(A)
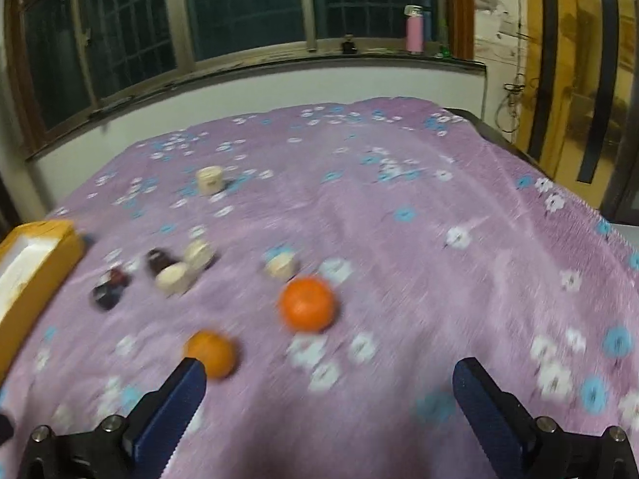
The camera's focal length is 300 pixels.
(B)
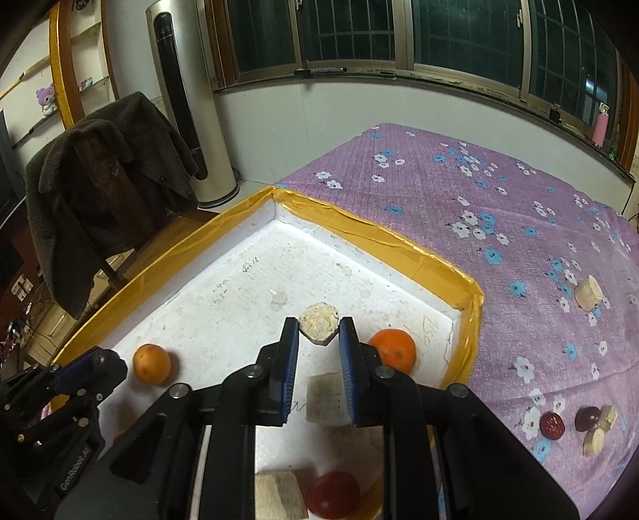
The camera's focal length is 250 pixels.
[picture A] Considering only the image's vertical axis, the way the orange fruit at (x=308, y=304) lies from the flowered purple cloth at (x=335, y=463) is up.
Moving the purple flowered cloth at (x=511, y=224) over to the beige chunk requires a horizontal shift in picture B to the left.
